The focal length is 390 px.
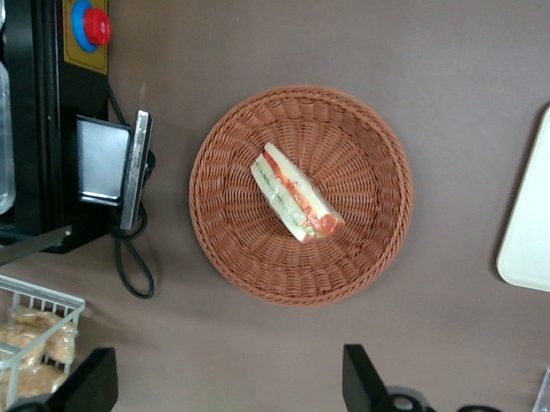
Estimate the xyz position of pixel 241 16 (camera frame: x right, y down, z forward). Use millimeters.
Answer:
(-45, -255, 532)

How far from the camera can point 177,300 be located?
2.002ft

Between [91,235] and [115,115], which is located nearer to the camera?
[91,235]

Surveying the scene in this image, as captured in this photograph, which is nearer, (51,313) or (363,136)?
(363,136)

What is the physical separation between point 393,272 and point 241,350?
0.886 feet

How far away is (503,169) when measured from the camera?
53.1 cm

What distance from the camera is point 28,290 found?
62.7 cm

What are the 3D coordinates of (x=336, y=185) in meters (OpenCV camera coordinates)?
(0.085, -0.028, 0.538)

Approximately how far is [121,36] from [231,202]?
0.906 feet

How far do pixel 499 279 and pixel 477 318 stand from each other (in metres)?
0.07

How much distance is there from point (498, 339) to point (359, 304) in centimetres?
21.7

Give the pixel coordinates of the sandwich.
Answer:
[295, 194]

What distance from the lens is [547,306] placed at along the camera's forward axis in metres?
0.56

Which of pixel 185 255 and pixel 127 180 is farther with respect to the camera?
pixel 185 255

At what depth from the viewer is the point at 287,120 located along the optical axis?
53.4 cm

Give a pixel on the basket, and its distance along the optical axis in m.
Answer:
[238, 247], 0.566 m

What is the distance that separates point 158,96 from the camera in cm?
56.0

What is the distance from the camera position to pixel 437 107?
52.7 cm

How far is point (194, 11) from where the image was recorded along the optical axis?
0.54 metres
